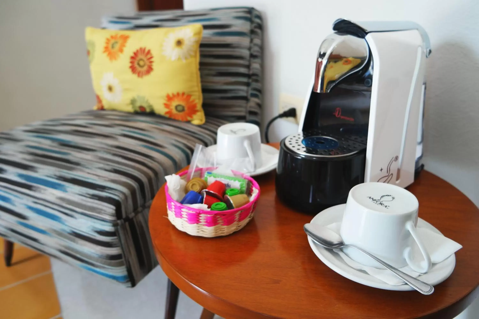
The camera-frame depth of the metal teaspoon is 0.490 metres.
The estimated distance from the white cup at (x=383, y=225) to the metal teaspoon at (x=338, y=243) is 0.059 metres.
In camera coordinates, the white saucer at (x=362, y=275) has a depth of 0.464 metres.
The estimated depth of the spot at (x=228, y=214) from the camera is 0.530 metres.
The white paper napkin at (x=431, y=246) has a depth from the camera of 0.484 metres.
